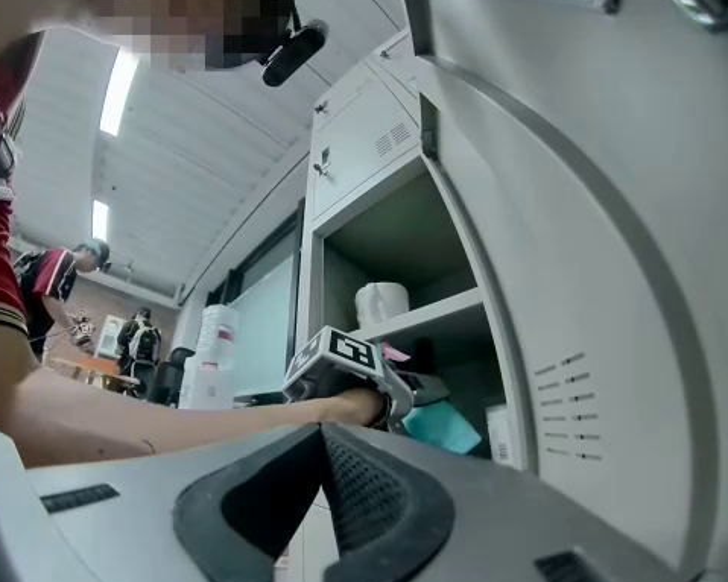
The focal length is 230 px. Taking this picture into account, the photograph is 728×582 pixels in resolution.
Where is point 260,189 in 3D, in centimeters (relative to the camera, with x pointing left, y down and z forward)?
(109.5, -114.4, 226.2)

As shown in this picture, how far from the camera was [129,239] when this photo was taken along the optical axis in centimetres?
236.0

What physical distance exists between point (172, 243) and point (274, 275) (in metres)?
2.041

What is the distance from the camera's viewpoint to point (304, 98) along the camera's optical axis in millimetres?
1677

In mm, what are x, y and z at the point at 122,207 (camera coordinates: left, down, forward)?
(3055, -1188, 1929)

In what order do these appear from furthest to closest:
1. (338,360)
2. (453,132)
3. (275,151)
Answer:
(275,151) > (453,132) > (338,360)

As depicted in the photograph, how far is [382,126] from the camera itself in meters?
0.437

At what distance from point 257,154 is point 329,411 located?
8.530 feet

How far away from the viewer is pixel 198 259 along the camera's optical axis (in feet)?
10.122

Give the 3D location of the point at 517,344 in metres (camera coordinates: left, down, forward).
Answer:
(-0.132, 0.043, 0.181)

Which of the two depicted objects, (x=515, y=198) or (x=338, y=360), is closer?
(x=515, y=198)

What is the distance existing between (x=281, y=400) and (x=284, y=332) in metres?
0.544

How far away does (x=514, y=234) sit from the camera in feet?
0.544

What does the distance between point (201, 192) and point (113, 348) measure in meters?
3.042

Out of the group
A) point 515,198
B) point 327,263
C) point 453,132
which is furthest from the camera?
point 327,263

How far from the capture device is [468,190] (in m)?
0.242

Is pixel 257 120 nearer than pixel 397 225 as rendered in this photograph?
No

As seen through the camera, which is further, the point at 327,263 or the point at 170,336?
the point at 170,336

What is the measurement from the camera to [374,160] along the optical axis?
405mm

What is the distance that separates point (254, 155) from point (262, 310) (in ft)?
5.293

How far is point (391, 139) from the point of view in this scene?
398mm

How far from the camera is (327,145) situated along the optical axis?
1.904 ft

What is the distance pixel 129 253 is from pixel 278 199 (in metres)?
2.856
